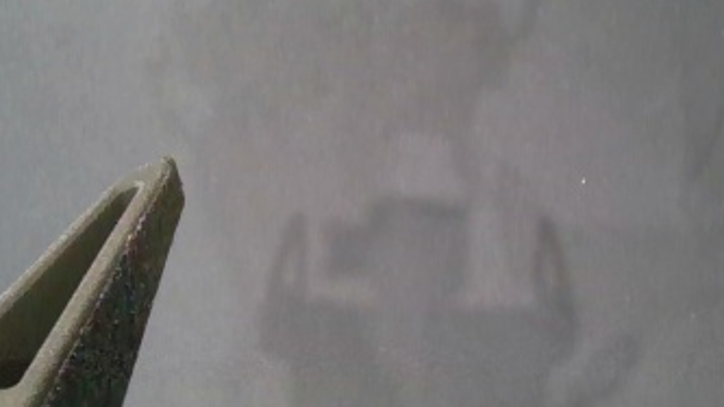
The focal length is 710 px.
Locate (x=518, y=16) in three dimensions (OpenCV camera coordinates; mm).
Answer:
(67, -80, 298)

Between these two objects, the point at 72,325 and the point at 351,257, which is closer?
the point at 72,325

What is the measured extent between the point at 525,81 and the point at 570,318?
104mm

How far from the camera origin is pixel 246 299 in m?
0.307

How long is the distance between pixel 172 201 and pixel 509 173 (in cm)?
20.3

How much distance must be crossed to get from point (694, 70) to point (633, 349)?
0.404 feet

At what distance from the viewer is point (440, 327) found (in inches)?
11.98

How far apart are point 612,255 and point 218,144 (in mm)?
176

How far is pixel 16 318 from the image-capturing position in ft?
0.289

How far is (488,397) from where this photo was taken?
304mm

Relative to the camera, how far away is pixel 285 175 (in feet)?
0.999

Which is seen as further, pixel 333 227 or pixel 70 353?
pixel 333 227

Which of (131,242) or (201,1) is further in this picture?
(201,1)

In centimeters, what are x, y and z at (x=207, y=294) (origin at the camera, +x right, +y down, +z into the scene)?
(-6.6, 3.9, 30.8)

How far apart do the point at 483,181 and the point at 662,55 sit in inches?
3.69

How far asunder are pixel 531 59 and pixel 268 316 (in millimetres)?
158

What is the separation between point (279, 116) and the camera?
30.4 centimetres

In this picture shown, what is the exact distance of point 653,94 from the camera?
11.70 inches

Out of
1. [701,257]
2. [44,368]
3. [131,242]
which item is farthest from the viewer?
[701,257]

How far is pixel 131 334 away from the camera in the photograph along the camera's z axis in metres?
0.105

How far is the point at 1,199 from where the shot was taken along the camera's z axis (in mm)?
308

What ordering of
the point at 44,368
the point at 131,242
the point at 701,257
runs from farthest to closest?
the point at 701,257
the point at 131,242
the point at 44,368

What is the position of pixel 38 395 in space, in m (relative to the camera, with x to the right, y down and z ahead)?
(-0.035, 0.021, 0.077)
